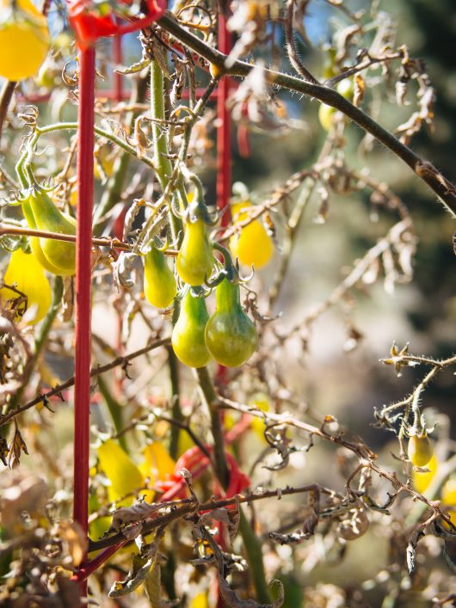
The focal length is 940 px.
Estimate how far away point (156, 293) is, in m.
0.45
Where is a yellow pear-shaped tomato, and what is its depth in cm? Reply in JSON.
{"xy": [230, 328], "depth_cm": 44.8}
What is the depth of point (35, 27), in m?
0.39
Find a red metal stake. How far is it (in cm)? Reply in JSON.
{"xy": [82, 283], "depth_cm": 42.4}
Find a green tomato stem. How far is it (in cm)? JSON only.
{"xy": [161, 138], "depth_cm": 46.3}
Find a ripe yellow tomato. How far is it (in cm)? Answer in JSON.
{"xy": [119, 471], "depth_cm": 56.8}
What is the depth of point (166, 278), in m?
0.45
